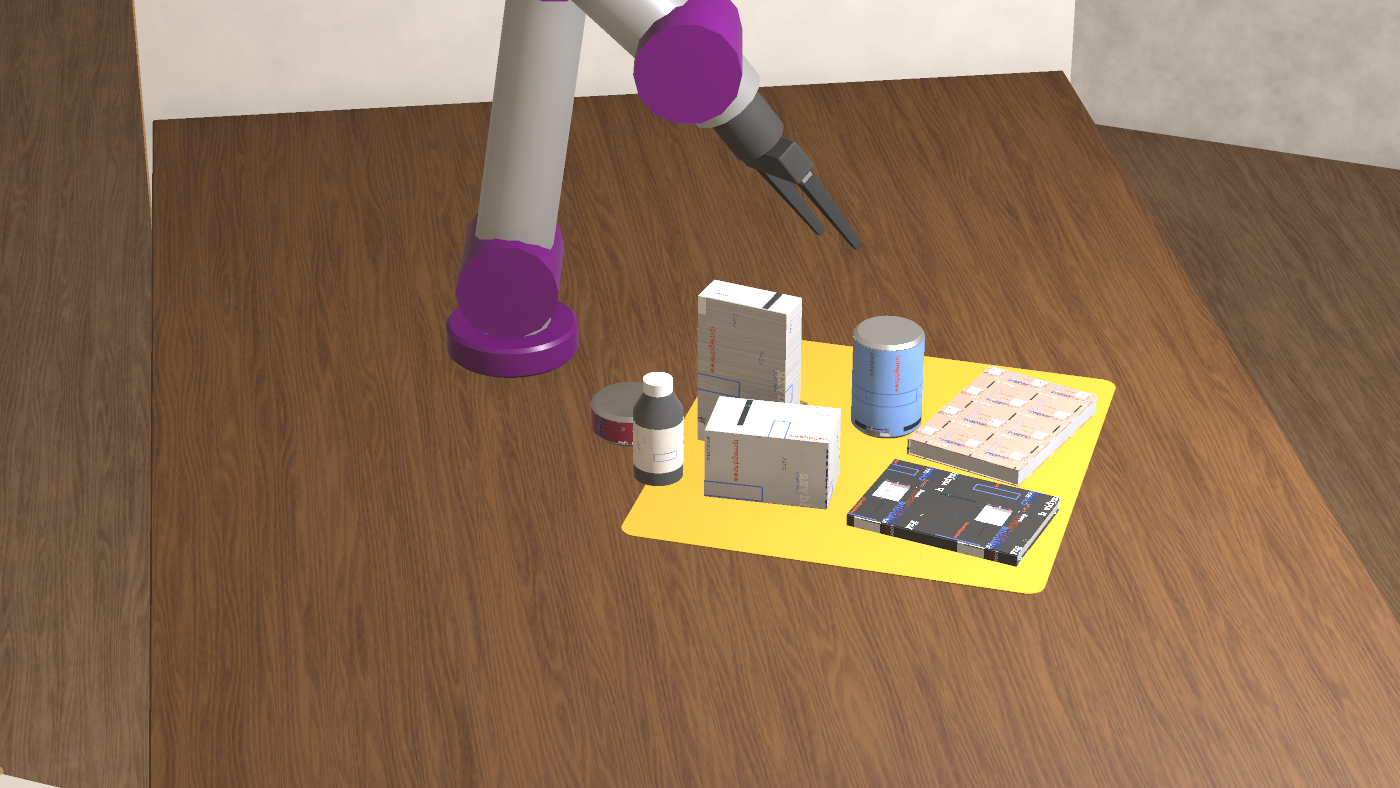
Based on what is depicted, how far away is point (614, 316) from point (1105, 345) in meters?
0.545

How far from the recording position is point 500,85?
11.315 ft

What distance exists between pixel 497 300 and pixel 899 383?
1.465 ft

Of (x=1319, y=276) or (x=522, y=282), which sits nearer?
(x=522, y=282)

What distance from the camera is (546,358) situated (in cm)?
356.1

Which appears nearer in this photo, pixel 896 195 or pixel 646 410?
pixel 646 410

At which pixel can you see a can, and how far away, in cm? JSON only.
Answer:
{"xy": [887, 377], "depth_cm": 340.5}

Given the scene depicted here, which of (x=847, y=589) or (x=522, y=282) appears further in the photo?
(x=522, y=282)

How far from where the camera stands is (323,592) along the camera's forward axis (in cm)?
318.0

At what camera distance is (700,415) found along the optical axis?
3.426m

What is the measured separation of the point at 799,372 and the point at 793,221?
1.784 ft

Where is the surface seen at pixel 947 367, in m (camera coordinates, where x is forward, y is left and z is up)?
(3.583, -0.268, 0.029)

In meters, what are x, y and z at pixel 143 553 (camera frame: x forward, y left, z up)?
(4.632, 0.779, -0.223)

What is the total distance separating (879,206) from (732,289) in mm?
611

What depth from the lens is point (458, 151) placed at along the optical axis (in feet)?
13.383

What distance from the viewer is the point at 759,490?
332.2cm

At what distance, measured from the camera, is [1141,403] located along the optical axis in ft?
11.536

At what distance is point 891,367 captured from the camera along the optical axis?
3400 mm

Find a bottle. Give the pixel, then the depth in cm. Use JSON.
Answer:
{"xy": [658, 432], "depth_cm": 332.7}
